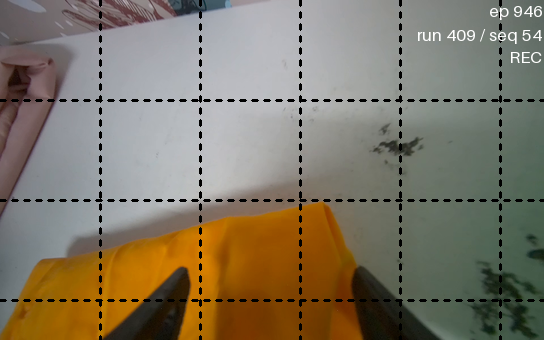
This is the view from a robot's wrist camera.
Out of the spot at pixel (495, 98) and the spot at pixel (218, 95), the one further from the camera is the spot at pixel (218, 95).
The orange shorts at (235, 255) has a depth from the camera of eleven centimetres.
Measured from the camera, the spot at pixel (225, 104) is eighteen centimetres away.
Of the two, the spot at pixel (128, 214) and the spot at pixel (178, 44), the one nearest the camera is the spot at pixel (128, 214).
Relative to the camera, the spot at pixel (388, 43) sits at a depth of fifteen centimetres.
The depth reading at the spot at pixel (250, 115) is seventeen centimetres.
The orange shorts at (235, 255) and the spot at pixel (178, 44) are twenty-four centimetres apart.
